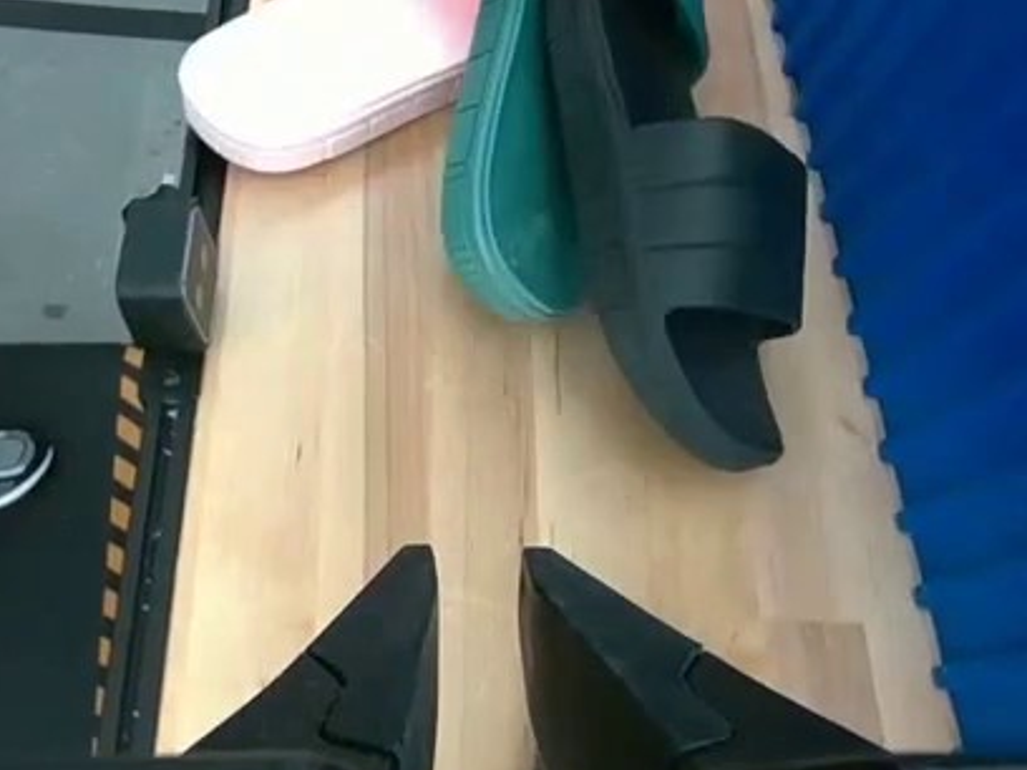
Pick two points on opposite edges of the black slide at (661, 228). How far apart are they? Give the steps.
Actual size ≈ 8.3 cm
Opposite edges: (583, 242), (803, 204)
Size in pixels = √((803 − 583)² + (242 − 204)²) = 223 px
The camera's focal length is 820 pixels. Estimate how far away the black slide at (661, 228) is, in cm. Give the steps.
Depth = focal length × actual size ÷ size in pixels = 820 × 8.3 ÷ 223 = 30.5 cm
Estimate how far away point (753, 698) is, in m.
0.066
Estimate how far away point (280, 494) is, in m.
0.325
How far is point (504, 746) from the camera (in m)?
0.298
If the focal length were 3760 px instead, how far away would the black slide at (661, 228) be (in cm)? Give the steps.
Depth = focal length × actual size ÷ size in pixels = 3760 × 8.3 ÷ 223 = 139.9 cm
